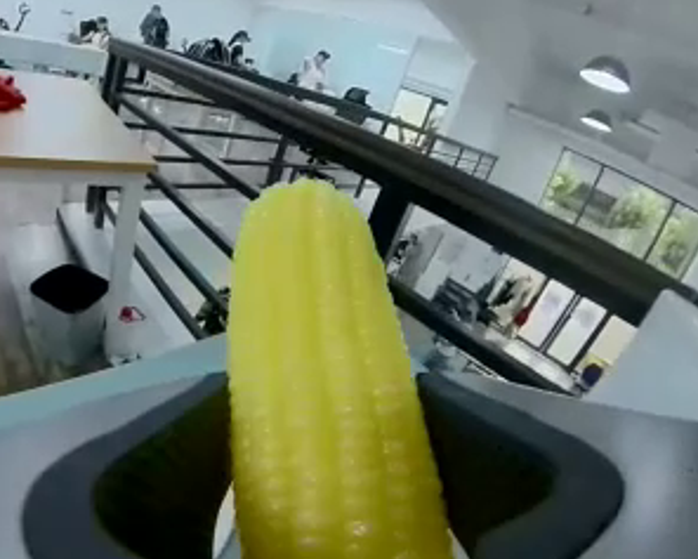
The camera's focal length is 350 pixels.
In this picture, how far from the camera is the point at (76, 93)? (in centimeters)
107.6
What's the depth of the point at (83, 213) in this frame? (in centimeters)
153.3
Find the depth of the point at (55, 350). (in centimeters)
100.5
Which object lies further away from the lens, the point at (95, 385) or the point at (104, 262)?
point at (104, 262)
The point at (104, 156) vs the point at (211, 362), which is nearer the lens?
point at (211, 362)
